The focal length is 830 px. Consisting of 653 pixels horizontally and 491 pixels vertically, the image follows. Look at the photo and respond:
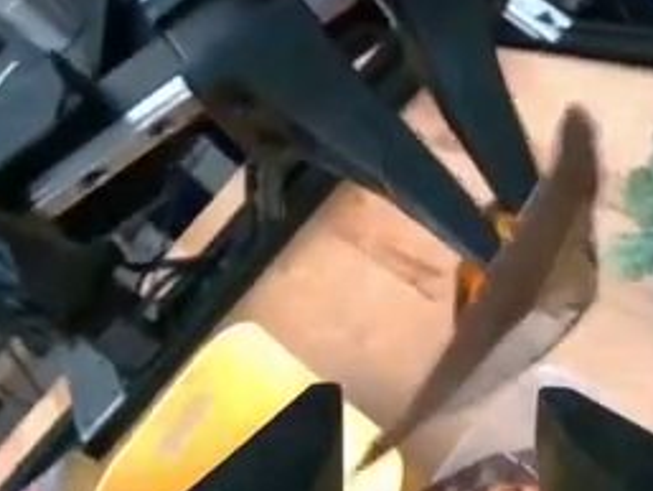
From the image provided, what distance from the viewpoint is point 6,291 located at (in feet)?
1.88

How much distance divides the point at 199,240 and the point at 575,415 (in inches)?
27.47

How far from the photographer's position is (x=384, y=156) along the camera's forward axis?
172mm

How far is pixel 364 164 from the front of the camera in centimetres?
17.2

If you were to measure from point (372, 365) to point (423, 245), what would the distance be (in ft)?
0.30

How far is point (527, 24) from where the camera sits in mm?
583

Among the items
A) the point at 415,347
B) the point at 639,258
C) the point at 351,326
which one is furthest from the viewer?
the point at 351,326

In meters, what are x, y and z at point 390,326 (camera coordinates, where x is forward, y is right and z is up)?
(0.512, 0.040, -0.051)

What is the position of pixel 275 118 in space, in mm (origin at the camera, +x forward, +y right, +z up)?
(181, -11, 28)

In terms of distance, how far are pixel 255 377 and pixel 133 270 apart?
9.07 inches

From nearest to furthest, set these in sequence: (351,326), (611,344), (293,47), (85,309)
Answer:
(293,47)
(611,344)
(351,326)
(85,309)

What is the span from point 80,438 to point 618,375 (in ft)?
1.50

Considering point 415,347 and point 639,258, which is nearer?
point 639,258

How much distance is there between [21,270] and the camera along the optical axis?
0.56 meters

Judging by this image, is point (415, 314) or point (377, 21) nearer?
point (377, 21)

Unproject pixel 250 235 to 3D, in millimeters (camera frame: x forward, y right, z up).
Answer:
(670, -61, 8)

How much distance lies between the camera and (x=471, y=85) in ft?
0.56

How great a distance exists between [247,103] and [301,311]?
422mm

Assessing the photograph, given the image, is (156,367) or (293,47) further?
(156,367)

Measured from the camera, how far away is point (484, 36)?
17.2 centimetres

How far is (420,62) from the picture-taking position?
0.578ft

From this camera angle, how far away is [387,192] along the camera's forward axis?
179mm
